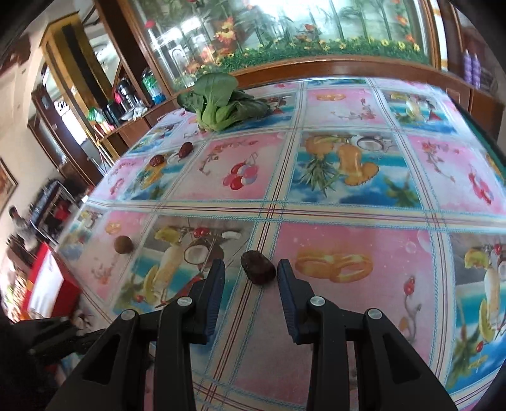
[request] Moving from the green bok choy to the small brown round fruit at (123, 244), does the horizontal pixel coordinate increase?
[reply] no
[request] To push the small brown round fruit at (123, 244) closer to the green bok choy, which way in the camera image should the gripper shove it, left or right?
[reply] right
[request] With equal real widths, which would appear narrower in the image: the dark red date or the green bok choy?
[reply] the green bok choy
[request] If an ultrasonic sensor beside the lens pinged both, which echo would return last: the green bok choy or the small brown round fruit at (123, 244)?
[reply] the green bok choy
